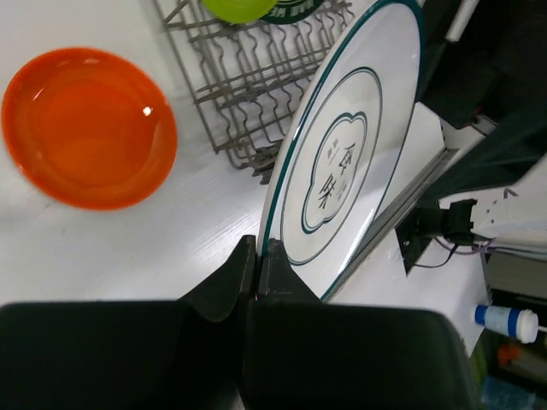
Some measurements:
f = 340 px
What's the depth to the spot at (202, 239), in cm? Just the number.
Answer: 41
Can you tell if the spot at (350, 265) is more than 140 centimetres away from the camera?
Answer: No
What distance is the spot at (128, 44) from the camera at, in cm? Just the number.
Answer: 35
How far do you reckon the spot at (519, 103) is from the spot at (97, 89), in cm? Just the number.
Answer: 35
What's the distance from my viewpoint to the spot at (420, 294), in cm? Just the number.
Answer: 78
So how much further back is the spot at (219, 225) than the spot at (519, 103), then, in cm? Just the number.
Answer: 21
